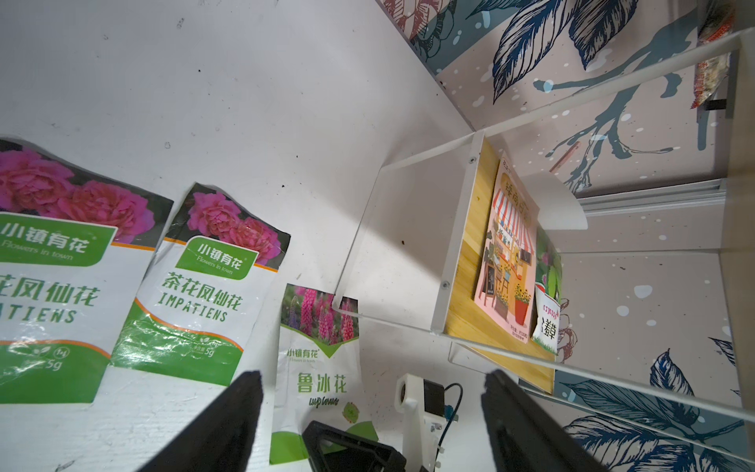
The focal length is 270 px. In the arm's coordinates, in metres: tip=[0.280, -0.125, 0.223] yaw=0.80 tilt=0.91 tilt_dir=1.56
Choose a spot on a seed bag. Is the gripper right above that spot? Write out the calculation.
Seed bag: at (218, 258)
Spot straight below the gripper: (219, 308)
Gap right in the image ≈ -0.004 m
Gap up in the image ≈ 0.044 m
Image right, in the arm's axes = (cos(yaw), sin(yaw)) = (cos(0.80), sin(0.80)) = (0.697, 0.717)
Image up, in the arm's axes = (-sin(yaw), cos(yaw)) = (-0.717, 0.697)
Move = gap right × image right + gap up × image up = -0.004 × (0.697, 0.717) + 0.044 × (-0.717, 0.697) = (-0.034, 0.028) m
New position = tip + move = (0.280, -0.125) + (-0.034, 0.028) = (0.246, -0.097) m
Length of the move = √((-0.034)² + 0.028²) = 0.044 m
Lined up (within 0.02 m)? 0.044 ≥ 0.02, so no
